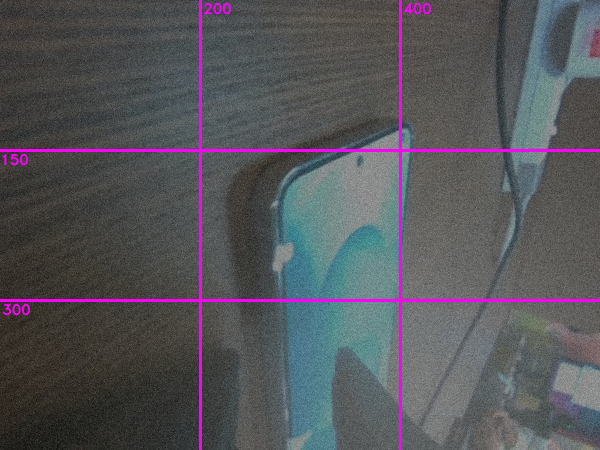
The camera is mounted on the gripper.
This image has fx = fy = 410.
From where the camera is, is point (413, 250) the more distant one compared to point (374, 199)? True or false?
true
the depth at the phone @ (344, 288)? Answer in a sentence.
It's roughly 119 mm from the lens.
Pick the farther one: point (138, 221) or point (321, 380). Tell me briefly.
Farther: point (321, 380)
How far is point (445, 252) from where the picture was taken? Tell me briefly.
249 mm or so.
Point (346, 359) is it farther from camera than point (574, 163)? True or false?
false
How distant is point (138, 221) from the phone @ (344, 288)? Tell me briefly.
Looks like 68 mm.
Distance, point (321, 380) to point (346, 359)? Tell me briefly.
Roughly 39 mm.
